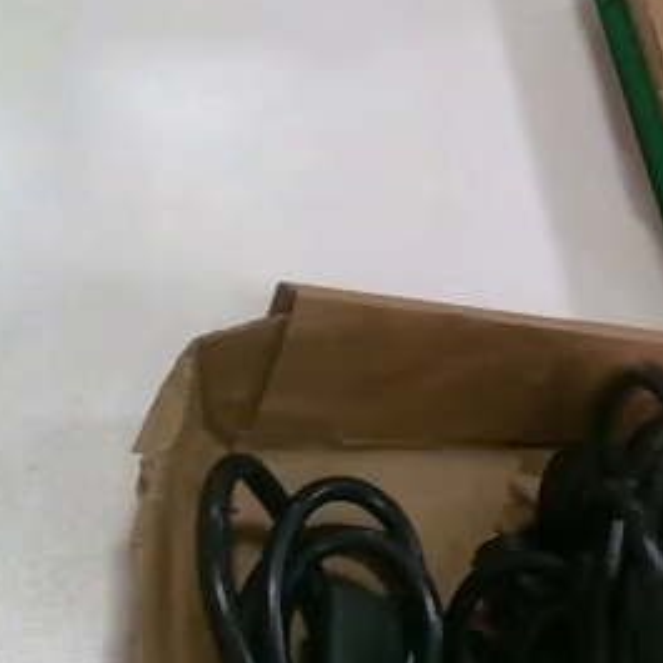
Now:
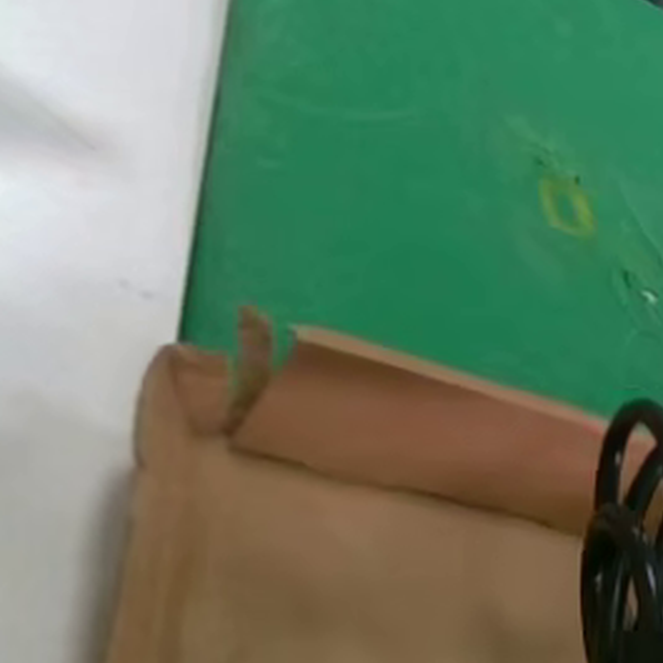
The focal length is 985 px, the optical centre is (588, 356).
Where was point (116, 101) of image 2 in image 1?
out of view
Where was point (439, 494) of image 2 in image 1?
out of view
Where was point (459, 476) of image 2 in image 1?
out of view
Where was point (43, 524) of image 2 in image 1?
[556, 8]
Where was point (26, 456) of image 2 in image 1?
out of view
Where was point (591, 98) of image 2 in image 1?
out of view
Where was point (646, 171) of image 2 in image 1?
out of view
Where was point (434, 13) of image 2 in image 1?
out of view
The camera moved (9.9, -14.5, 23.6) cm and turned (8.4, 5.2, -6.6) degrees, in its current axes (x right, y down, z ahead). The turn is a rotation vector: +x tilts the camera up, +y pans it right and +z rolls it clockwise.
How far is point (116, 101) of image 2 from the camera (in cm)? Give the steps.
Same point in image 1: out of view, so can't triangulate
Depth by eye ≈ 36.6 cm
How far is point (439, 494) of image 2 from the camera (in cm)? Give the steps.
Same point in image 1: out of view, so can't triangulate
Depth by eye ≈ 32.7 cm
